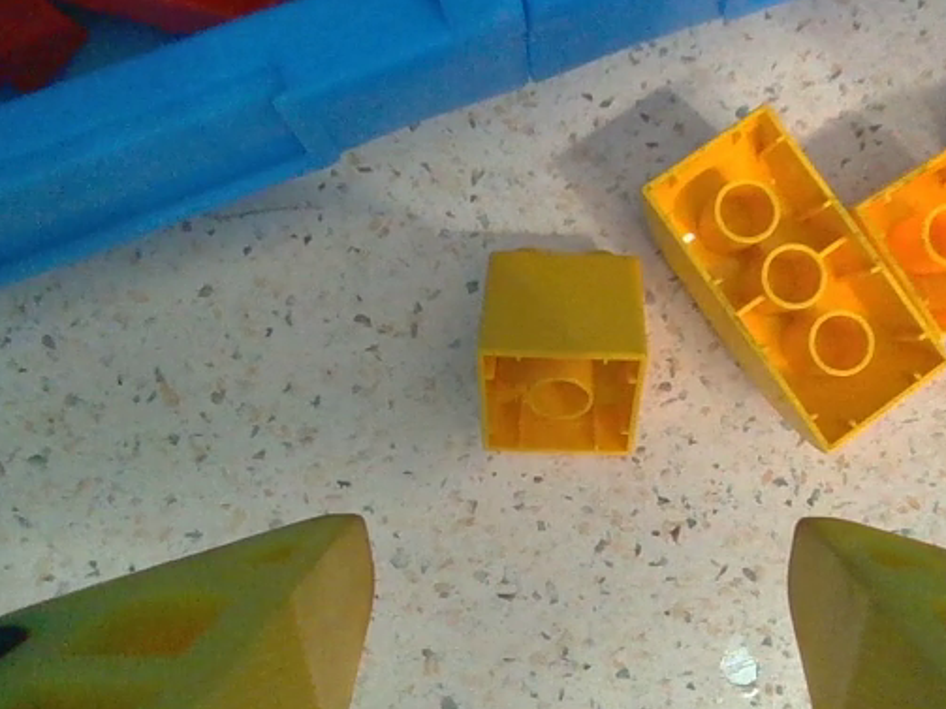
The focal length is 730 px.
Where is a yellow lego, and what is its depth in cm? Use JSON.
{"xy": [561, 350], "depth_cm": 13.4}
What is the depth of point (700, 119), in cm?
17.0
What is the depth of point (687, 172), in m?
0.149
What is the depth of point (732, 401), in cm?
16.4
